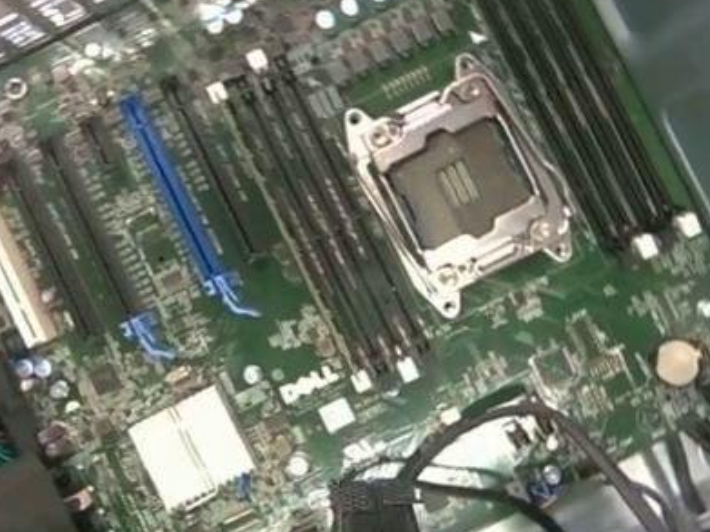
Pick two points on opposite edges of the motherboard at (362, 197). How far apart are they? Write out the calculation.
Actual span ≈ 30.7 cm
Edges: (11, 369), (624, 69)
Span in pixels = √((624 - 11)² + (369 - 69)²) = 682 px
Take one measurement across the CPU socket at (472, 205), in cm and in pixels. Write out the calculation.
Actual span ≈ 8.3 cm
Edges: (419, 100), (504, 267)
Span in pixels = √((504 - 419)² + (267 - 100)²) = 187 px
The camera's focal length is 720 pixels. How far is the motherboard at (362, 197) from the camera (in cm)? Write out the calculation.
Depth = focal length × actual span / span in pixels = 720 × 30.7 / 682 = 32.4 cm
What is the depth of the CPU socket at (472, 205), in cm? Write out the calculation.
Depth = focal length × actual span / span in pixels = 720 × 8.3 / 187 = 32.0 cm
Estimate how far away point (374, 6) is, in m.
0.324
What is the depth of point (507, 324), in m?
0.321
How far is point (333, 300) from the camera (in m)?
0.323
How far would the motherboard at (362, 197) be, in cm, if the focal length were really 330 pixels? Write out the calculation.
Depth = focal length × actual span / span in pixels = 330 × 30.7 / 682 = 14.9 cm
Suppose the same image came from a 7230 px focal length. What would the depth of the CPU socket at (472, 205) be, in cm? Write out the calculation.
Depth = focal length × actual span / span in pixels = 7230 × 8.3 / 187 = 320.9 cm
